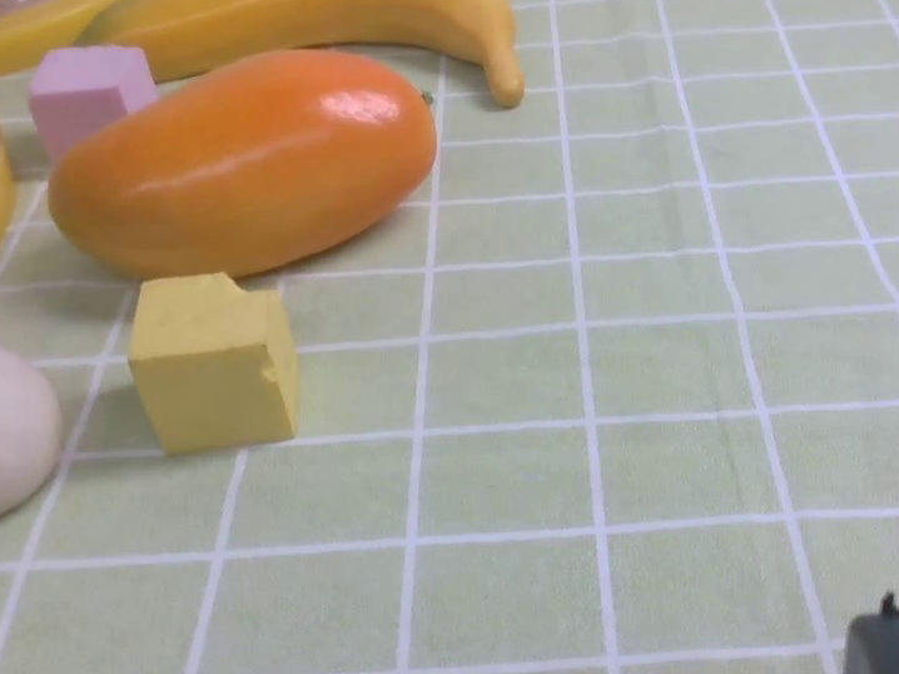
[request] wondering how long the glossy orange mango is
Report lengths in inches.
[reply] A ruler laid along the glossy orange mango would read about 4.7 in.
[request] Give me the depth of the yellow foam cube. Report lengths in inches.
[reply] The yellow foam cube lies at roughly 11.7 in from the camera.
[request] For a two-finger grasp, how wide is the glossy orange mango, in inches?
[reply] Edge to edge, the glossy orange mango spans 2.5 in.
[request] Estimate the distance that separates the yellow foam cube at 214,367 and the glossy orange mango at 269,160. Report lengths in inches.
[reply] The segment joining the yellow foam cube at 214,367 and the glossy orange mango at 269,160 has a length of 3.4 in.
